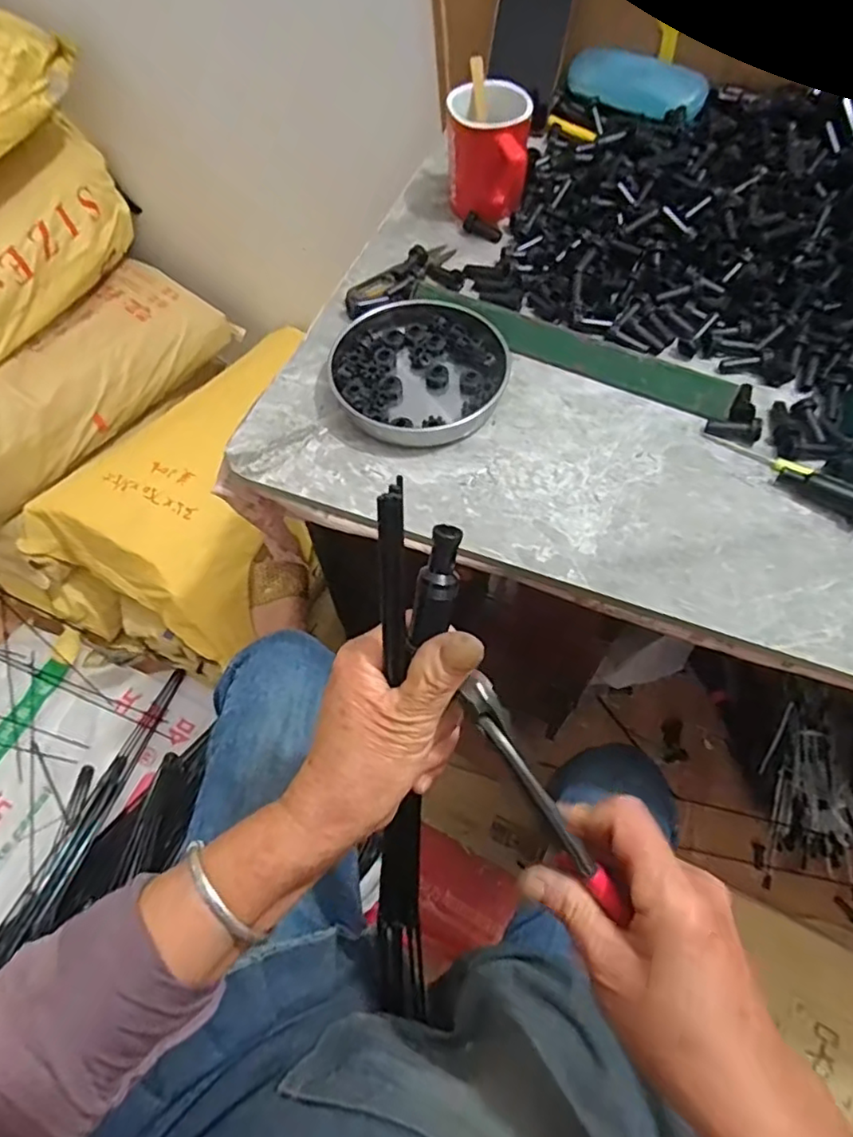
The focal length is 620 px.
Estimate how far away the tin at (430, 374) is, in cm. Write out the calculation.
Edges: (327, 373), (509, 373)
True size: about 14.6 cm
Apparent size = 509 - 327 = 182 px
Distance from the camera = focal length * true size / apparent size = 620 * 14.6 / 182 = 49.7 cm
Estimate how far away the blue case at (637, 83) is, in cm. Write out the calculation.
Edges: (568, 69), (705, 102)
True size: about 14.7 cm
Apparent size = sqrt((705 - 568)^2 + (102 - 69)^2) = 141 px
Distance from the camera = focal length * true size / apparent size = 620 * 14.7 / 141 = 64.6 cm
